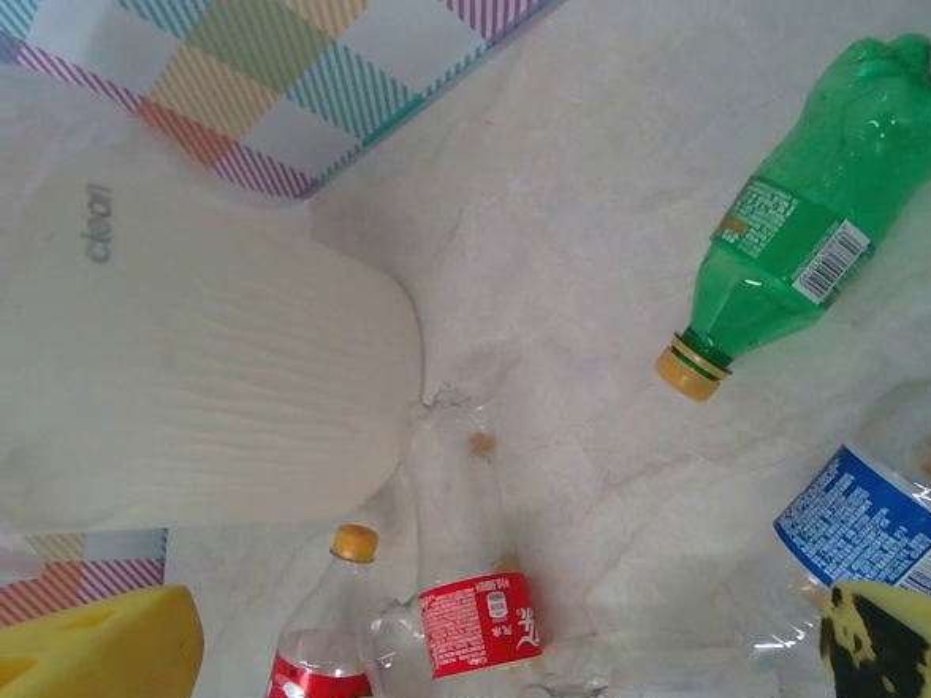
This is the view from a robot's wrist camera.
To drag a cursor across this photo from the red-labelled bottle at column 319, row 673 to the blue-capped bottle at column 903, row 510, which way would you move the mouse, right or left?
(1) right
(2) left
1
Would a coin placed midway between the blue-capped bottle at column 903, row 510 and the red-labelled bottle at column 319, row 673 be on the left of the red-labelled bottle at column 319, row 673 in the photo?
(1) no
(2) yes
1
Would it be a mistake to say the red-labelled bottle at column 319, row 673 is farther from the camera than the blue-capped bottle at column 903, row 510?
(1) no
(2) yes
1
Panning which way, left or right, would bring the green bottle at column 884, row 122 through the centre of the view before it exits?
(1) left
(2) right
2
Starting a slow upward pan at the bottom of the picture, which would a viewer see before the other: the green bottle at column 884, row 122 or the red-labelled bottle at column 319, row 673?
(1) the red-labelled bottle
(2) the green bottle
1
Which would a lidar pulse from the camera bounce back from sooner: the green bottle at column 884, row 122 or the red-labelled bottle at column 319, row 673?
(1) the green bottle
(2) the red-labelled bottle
1
